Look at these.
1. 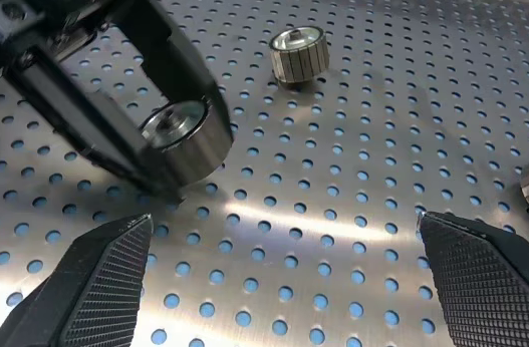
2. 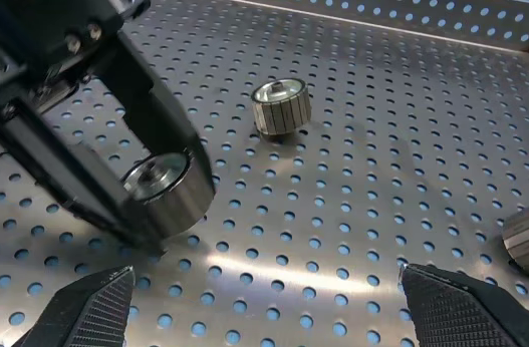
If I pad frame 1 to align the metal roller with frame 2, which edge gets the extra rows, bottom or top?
Top.
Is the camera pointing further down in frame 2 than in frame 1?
No.
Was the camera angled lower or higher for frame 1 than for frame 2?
Lower.
